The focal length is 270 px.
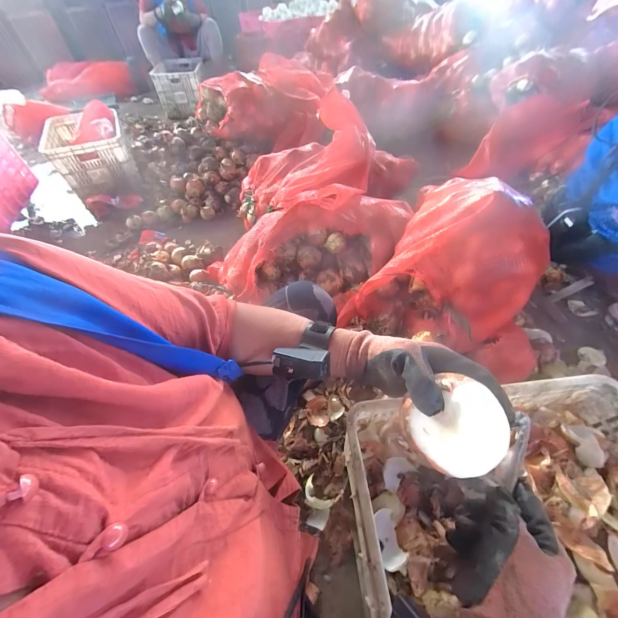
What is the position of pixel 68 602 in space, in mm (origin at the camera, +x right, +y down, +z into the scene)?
(-103, 125, 114)

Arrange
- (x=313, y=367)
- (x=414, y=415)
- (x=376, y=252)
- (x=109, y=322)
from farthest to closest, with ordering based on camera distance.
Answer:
(x=376, y=252)
(x=313, y=367)
(x=414, y=415)
(x=109, y=322)

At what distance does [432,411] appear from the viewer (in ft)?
0.819

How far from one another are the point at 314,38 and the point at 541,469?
2.814m

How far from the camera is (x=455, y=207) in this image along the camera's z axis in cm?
79.9

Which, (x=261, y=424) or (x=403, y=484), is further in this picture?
(x=403, y=484)

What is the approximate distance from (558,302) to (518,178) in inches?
35.34

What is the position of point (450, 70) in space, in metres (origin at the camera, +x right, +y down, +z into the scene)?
(0.899, -1.512, 1.691)

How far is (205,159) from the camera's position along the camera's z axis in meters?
1.323

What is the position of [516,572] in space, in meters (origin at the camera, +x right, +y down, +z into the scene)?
(0.164, 0.209, 0.212)

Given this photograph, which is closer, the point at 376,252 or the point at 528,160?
the point at 376,252

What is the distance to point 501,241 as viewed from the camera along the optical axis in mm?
752

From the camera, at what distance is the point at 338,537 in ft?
2.011

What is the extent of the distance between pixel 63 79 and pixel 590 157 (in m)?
2.939

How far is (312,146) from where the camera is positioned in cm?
115.4

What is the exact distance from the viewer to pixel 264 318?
366 mm

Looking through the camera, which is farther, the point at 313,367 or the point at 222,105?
the point at 222,105

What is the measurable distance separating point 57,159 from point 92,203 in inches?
7.61

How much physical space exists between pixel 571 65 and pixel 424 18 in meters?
0.892

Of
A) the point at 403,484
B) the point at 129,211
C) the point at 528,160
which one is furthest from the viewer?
the point at 528,160

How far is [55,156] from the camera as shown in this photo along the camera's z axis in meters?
1.146

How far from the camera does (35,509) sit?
0.119 m

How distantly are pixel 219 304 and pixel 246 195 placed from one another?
0.937 meters
